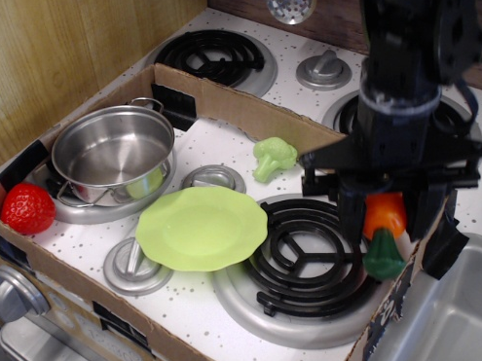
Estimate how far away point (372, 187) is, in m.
0.347
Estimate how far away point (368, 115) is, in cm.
32.0
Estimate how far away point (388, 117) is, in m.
0.294
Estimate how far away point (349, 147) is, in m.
0.341
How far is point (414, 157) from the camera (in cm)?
32.1
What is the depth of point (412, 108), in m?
0.289
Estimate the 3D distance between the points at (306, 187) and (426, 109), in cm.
8.5
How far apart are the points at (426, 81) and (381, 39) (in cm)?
3.0
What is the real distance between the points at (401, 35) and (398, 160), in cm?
7.5
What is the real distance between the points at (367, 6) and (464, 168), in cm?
11.9
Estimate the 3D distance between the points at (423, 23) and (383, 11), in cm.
2.3
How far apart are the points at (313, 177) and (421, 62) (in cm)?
9.6
